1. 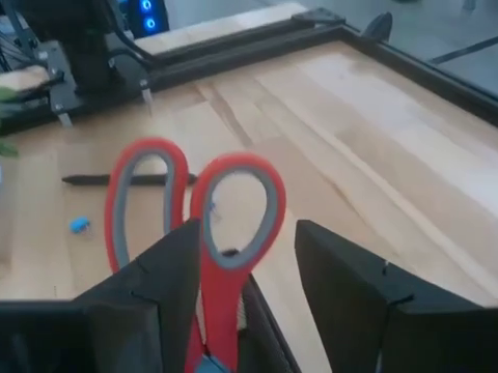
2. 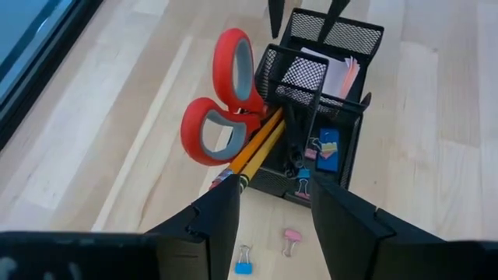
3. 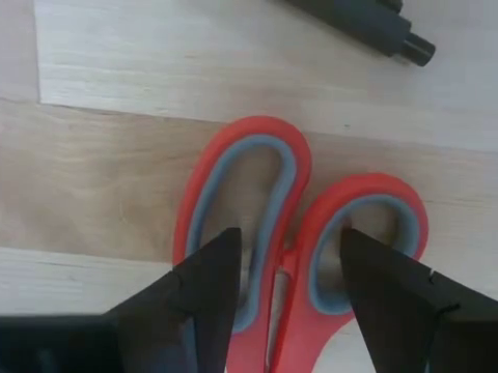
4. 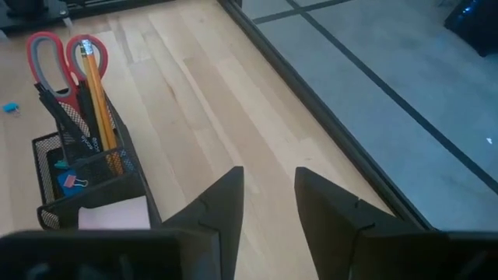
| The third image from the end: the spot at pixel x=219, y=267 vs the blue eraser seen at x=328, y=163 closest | The spot at pixel x=219, y=267 |
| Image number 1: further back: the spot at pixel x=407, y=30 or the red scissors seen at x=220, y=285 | The spot at pixel x=407, y=30 |
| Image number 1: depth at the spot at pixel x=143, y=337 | 5.4 centimeters |
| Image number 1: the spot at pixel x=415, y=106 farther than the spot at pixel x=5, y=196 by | 8.0 centimeters |
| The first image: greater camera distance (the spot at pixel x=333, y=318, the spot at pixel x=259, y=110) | The spot at pixel x=259, y=110 |
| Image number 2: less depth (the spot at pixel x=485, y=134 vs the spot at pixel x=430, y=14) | The spot at pixel x=485, y=134 |
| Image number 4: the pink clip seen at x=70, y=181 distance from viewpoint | 29.9 centimeters |
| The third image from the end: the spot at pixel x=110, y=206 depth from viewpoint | 26.6 centimeters |
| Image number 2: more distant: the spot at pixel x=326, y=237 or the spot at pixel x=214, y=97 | The spot at pixel x=214, y=97 |
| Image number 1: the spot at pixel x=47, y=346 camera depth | 3.4 centimeters |
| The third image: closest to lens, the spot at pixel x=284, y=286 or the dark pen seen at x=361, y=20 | The dark pen seen at x=361, y=20 |
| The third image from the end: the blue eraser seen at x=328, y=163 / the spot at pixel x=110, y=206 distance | 23.9 centimeters |
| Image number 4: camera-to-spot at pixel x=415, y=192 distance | 125.1 centimeters |
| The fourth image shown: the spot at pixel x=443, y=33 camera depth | 203.1 centimeters |
